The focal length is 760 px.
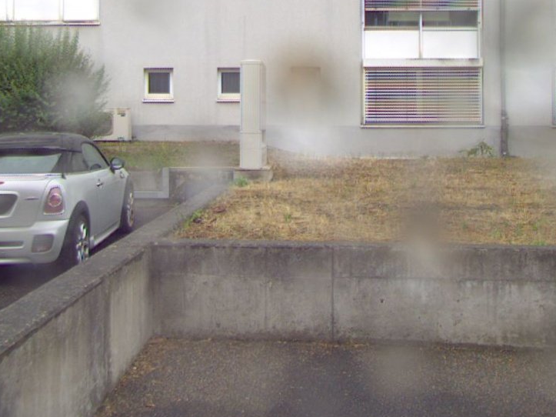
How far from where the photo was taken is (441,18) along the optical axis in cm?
1743

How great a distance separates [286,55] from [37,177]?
1085 cm

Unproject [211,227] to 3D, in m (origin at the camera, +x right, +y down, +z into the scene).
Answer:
(-0.53, 0.13, 5.96)

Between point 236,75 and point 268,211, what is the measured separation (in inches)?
173

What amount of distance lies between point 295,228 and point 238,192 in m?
2.46

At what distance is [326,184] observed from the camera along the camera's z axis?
9641 mm

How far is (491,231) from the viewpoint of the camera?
6137mm

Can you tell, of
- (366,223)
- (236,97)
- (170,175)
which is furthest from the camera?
(170,175)

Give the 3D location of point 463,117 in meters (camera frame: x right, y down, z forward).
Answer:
(4.23, -2.04, 17.62)

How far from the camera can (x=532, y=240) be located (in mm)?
5468

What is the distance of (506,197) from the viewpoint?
28.0 feet

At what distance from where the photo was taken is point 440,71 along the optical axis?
56.8 feet

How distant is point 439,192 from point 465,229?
2532mm

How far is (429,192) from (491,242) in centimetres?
345

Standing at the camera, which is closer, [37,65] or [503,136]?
[37,65]

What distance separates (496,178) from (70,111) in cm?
686

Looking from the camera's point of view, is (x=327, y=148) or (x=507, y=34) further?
(x=507, y=34)

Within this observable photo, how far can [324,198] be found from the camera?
8.34 m

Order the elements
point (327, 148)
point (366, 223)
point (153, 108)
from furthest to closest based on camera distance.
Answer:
point (153, 108) > point (327, 148) > point (366, 223)

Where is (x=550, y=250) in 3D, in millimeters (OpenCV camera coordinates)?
(1798, 252, 5237)

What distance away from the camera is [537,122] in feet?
57.9

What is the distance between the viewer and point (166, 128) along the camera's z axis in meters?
17.1
